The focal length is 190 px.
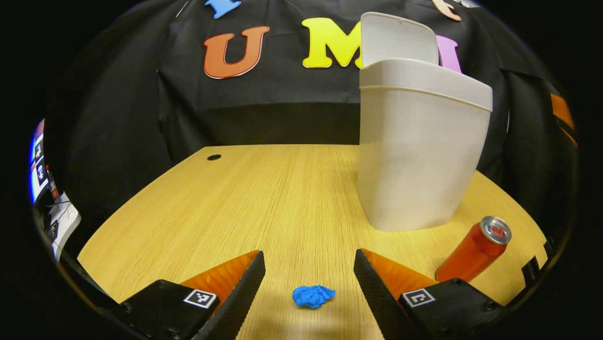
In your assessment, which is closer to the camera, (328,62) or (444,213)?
(444,213)

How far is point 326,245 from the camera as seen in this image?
9.10 inches

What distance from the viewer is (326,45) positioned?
0.527 m

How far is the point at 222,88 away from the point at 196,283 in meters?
0.718

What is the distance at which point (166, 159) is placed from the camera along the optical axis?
0.671m

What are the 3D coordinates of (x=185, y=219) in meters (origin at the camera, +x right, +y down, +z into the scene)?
(-0.213, 0.097, 0.277)

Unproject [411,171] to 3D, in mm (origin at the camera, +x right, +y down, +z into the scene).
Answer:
(136, 0, 199)

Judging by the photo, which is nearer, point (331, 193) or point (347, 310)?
point (347, 310)

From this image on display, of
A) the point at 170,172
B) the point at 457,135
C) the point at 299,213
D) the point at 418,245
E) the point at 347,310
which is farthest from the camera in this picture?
the point at 170,172

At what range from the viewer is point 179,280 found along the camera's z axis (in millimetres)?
159

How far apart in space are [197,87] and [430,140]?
78.9 cm

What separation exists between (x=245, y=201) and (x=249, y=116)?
1.428 ft

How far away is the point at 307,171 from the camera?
0.445 metres

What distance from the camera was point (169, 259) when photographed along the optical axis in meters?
0.188

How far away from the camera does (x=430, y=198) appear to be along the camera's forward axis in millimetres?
214

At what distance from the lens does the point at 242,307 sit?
0.078 metres

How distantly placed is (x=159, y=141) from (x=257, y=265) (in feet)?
2.672

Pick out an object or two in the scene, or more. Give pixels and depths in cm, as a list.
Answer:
- crumpled paper [314, 296]: 14.6 cm
